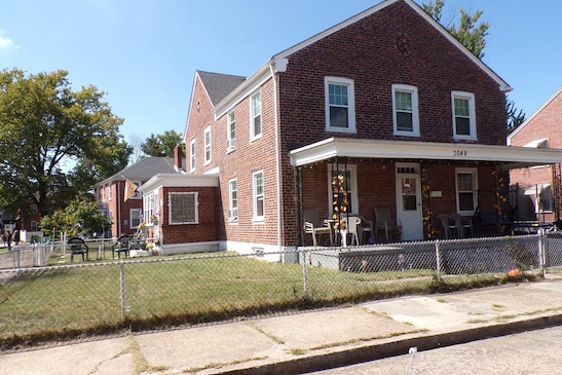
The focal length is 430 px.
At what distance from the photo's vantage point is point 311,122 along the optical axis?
13.6 m

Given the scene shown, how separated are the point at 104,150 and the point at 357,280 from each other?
33.9 m

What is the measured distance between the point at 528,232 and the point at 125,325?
14.8 meters

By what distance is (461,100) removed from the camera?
1635cm

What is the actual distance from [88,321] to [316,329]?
3.27 meters

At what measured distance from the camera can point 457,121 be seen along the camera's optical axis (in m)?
16.2

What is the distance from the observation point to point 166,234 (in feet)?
58.0

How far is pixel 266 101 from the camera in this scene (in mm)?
13884

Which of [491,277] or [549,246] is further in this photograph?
[549,246]

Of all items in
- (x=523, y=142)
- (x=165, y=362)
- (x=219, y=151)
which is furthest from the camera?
(x=523, y=142)

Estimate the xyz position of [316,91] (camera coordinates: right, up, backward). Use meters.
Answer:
(1.13, 3.01, -13.73)

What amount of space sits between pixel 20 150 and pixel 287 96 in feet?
97.6

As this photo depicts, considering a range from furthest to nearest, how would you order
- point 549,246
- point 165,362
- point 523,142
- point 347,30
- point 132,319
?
1. point 523,142
2. point 347,30
3. point 549,246
4. point 132,319
5. point 165,362

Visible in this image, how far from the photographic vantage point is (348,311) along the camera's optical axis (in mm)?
7155

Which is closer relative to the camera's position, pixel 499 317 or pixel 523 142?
pixel 499 317

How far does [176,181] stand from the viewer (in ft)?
58.5

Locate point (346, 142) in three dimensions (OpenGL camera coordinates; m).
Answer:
(1.69, 1.16, -11.25)

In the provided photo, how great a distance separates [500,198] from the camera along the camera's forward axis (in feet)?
50.7

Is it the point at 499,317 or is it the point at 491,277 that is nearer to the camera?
the point at 499,317

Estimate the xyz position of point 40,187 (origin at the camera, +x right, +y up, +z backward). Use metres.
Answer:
(-20.45, 0.00, -36.14)

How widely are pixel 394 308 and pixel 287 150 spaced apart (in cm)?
672

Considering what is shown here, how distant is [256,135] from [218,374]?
10.9 meters

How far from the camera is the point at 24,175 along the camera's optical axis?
35.0 meters
